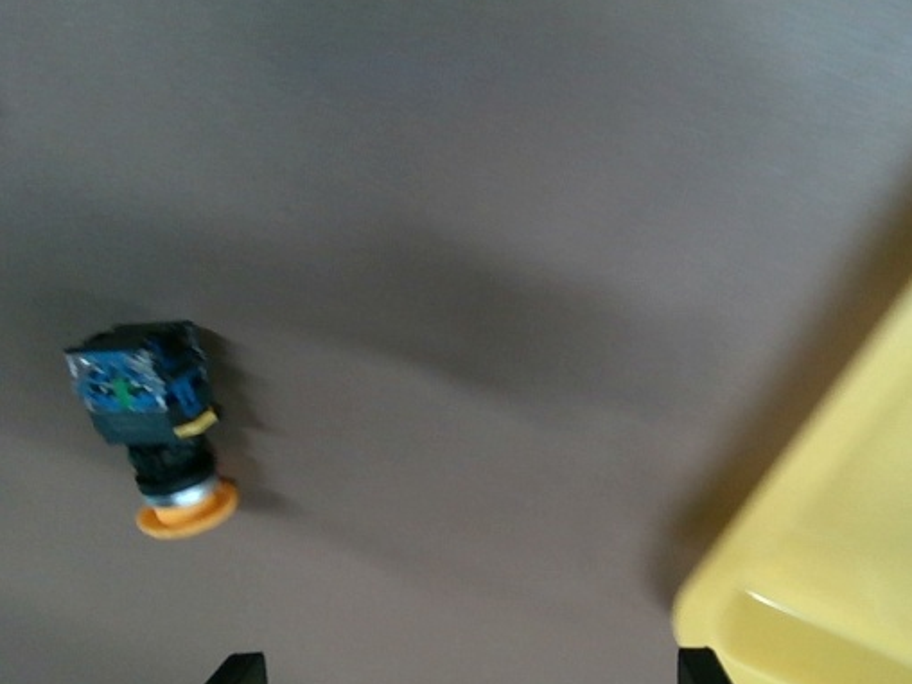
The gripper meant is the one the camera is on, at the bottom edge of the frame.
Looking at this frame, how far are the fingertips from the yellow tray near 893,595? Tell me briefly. About 0.189 metres from the yellow tray near 893,595.
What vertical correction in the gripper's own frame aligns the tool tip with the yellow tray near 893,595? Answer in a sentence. It's 0.025 metres down.
